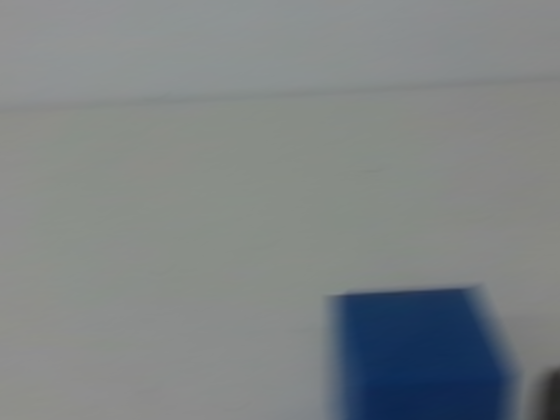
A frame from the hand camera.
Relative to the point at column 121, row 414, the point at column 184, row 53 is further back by 9.7 inches.
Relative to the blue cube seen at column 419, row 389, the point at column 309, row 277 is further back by 5.7 inches.
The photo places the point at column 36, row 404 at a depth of 14.5 inches.
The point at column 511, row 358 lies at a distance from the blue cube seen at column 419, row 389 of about 4.1 inches.
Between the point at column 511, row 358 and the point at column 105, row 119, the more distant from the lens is the point at column 105, row 119.
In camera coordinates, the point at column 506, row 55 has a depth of 24.8 inches.
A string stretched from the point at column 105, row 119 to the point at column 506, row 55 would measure 10.5 inches.
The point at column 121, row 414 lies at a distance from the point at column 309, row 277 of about 4.7 inches.
